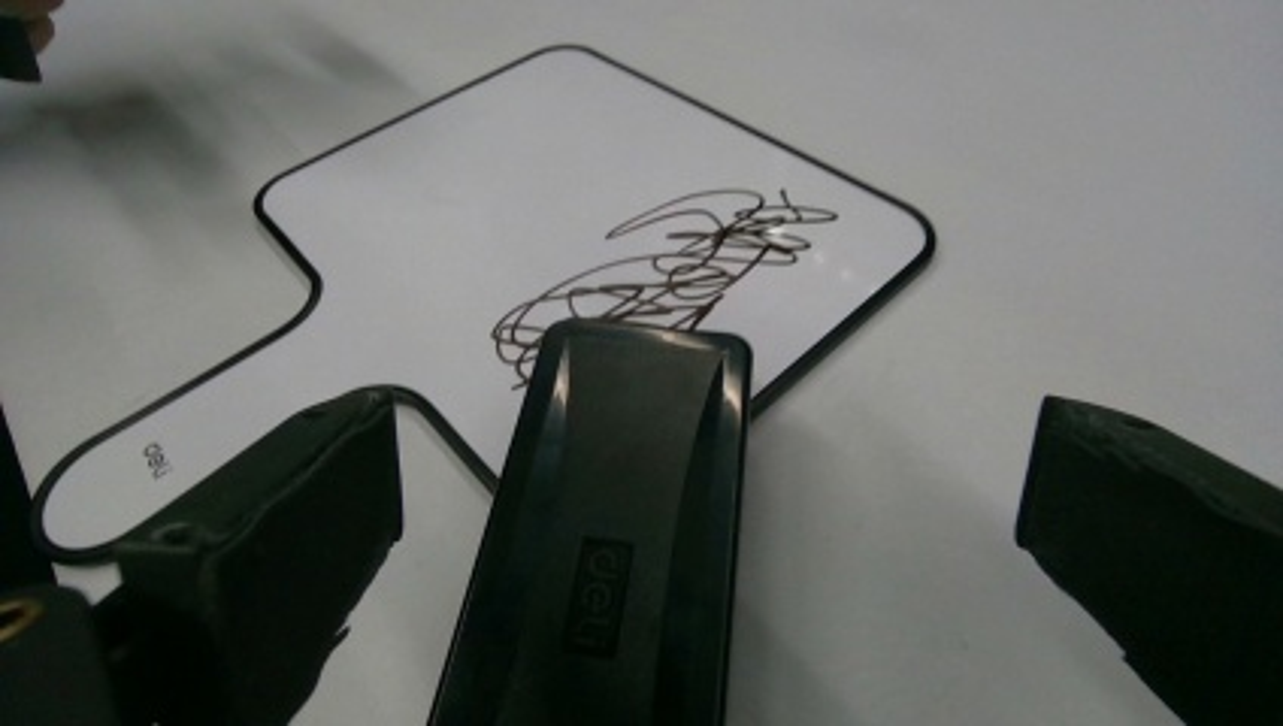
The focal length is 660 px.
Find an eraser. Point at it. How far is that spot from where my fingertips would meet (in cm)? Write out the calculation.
Where the fingertips would meet: at (692, 401), depth: about 11.2 cm
Eraser: at (621, 512), depth: about 12.8 cm
Forward = object depth - fingertip depth = 12.8 - 11.2 = 1.6 cm
Right of the fingertips: about -1.2 cm
Down from the fingertips: about 2.3 cm
Total distance = sqrt(forward^2 + right^2 + down^2) = sqrt(1.6^2 + (-1.2)^2 + 2.3^2) = 3.0 cm
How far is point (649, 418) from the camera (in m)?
0.14
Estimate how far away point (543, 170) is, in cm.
25.0
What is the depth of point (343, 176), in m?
0.26
